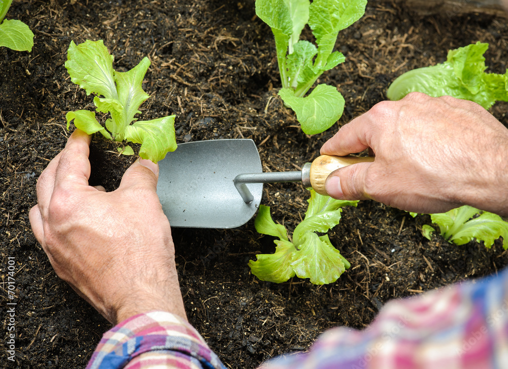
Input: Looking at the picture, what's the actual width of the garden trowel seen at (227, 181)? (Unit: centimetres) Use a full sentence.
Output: The estimated width of the garden trowel seen at (227, 181) is 7.0 cm.
